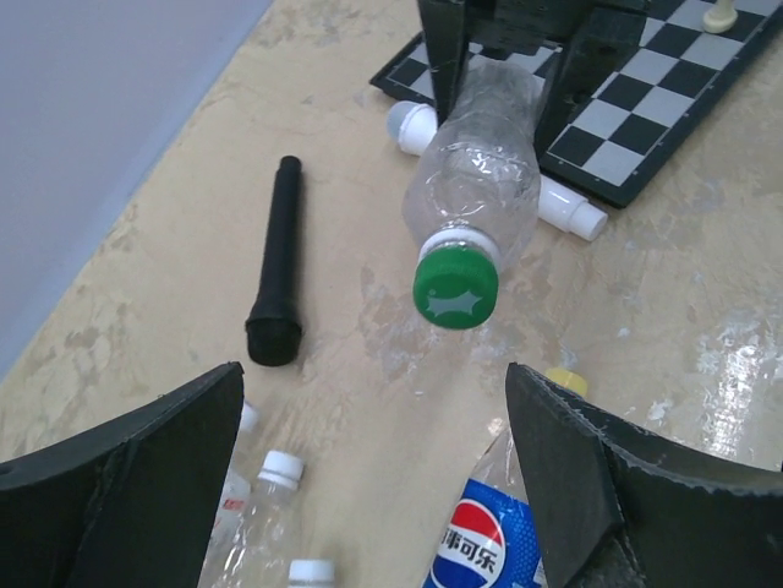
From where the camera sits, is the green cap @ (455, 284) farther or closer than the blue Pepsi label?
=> closer
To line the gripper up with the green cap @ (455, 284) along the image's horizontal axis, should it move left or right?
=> right
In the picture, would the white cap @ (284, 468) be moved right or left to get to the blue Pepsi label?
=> right
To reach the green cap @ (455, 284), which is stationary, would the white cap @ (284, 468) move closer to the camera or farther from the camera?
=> closer
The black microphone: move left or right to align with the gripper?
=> right
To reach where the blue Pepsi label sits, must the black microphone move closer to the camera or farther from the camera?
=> closer
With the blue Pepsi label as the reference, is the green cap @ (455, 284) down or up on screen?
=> up
